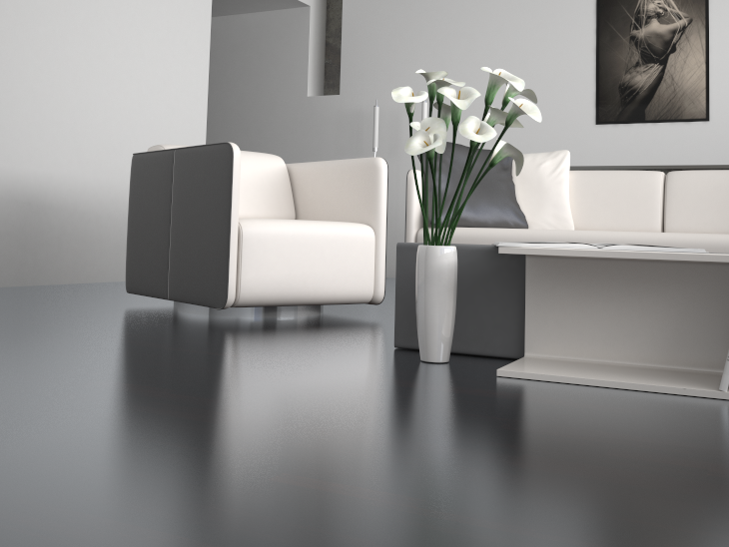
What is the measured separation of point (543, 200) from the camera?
447 centimetres

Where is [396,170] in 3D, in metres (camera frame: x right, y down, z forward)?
(0.26, -0.82, 6.96)

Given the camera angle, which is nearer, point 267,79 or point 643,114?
point 643,114

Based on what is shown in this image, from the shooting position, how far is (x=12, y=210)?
4.58 meters

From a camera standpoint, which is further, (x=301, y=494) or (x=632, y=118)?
(x=632, y=118)

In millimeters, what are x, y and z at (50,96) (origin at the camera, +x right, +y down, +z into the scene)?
(-1749, -980, 4746)

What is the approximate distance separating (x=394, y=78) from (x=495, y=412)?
5.49 meters

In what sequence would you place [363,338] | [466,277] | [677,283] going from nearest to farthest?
[677,283] < [466,277] < [363,338]

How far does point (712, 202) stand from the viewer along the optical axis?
4262 mm

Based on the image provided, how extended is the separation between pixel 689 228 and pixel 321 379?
9.17ft

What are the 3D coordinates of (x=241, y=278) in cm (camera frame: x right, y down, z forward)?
(-45, 2, 321)

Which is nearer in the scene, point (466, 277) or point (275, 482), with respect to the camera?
point (275, 482)

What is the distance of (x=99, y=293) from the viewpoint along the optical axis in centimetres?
435

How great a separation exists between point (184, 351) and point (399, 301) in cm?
65

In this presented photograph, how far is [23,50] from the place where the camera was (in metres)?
4.55

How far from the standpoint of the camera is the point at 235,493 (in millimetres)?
1166

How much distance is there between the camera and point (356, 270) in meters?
3.54

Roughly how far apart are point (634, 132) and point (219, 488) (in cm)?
554

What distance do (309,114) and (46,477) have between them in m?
6.31

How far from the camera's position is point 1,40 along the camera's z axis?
4.41m

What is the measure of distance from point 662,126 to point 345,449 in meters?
5.26

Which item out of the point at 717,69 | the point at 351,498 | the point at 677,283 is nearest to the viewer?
the point at 351,498

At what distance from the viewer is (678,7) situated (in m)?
5.99
